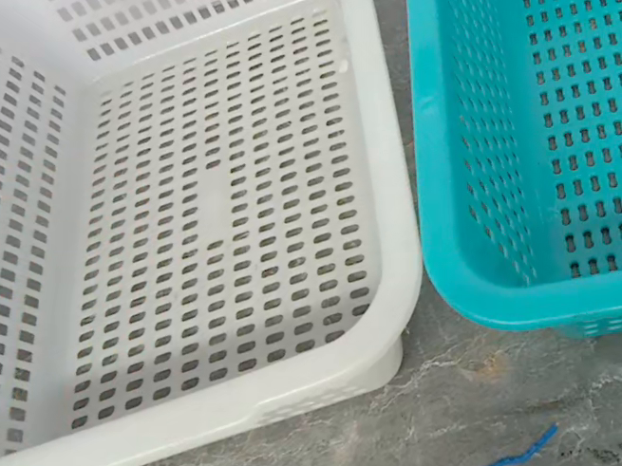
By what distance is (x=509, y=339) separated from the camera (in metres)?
0.29

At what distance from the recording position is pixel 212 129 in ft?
1.45

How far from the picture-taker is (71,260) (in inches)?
16.92

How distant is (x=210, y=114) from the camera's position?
1.468 feet

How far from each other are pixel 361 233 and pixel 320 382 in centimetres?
15.5

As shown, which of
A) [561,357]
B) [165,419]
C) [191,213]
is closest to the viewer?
[165,419]

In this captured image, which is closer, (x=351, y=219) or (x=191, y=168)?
(x=351, y=219)

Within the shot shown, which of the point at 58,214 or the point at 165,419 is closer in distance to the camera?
the point at 165,419

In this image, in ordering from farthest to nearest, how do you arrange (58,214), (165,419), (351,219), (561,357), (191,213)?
(58,214) > (191,213) > (351,219) > (561,357) > (165,419)

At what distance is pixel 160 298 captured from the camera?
387 mm

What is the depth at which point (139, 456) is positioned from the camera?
0.22m

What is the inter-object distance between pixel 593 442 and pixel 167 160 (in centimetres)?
30.5

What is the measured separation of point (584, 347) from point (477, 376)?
0.05m

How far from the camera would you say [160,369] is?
362 mm

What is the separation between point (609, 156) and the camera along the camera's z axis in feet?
1.03

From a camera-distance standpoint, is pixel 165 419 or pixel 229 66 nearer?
pixel 165 419

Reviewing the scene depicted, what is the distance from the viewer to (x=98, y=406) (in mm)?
368

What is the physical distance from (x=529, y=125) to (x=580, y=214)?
5.8 cm

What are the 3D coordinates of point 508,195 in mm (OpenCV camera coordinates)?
(90, -16, 279)

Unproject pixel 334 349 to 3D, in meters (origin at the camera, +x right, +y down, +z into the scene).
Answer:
(0.009, 0.035, 0.206)

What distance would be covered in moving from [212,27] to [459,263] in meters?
0.33

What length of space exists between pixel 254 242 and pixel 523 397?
0.571 ft

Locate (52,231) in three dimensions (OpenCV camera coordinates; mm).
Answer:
(-144, 1, 435)
